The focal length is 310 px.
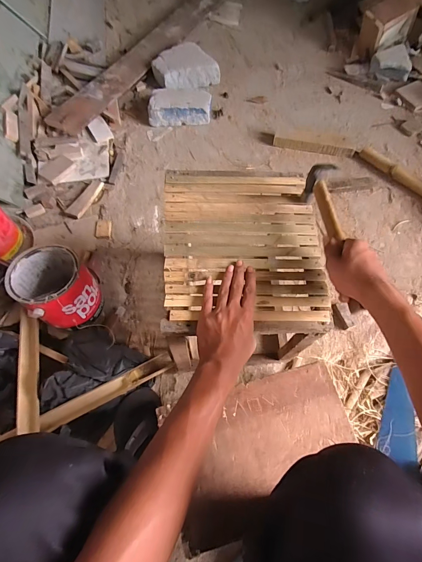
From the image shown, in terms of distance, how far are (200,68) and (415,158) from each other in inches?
32.31

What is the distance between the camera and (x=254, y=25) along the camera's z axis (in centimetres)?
139.7

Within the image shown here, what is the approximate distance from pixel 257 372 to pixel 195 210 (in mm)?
422

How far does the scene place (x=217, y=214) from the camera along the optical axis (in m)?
0.548

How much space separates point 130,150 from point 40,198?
321mm

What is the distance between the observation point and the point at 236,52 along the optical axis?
1.310 m

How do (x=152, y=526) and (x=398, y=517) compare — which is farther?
(x=152, y=526)

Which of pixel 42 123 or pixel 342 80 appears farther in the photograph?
pixel 342 80

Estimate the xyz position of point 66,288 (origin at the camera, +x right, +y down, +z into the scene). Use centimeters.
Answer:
(-29.8, 1.9, 65.8)

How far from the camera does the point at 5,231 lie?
84.2cm

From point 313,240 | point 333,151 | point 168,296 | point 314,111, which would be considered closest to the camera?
point 168,296

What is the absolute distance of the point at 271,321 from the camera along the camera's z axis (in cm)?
46.1

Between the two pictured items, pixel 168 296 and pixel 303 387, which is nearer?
pixel 168 296

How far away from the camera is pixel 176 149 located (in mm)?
1075

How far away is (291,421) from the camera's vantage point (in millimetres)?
517

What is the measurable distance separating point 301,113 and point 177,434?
118.2 centimetres

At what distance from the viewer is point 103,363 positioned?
71.1cm

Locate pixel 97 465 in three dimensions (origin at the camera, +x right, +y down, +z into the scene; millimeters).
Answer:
(-109, 178, 291)

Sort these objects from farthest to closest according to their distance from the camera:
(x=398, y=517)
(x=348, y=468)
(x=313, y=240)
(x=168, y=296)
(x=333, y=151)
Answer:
1. (x=333, y=151)
2. (x=313, y=240)
3. (x=168, y=296)
4. (x=348, y=468)
5. (x=398, y=517)

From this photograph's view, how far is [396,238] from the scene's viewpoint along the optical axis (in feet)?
2.901

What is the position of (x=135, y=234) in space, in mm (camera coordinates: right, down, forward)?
(-216, -131, 920)

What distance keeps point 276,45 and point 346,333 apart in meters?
1.236

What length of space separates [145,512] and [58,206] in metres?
0.916
